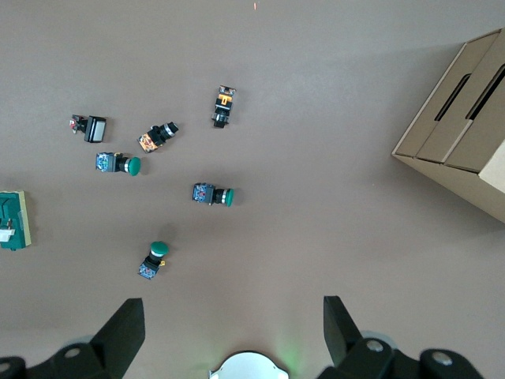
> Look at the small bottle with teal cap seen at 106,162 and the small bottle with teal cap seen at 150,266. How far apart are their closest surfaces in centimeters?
15
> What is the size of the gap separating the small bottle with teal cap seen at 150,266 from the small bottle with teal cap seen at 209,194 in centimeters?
12
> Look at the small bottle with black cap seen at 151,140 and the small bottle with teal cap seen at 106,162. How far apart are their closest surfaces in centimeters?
2
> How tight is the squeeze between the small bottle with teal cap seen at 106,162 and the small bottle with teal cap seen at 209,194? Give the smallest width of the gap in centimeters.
11
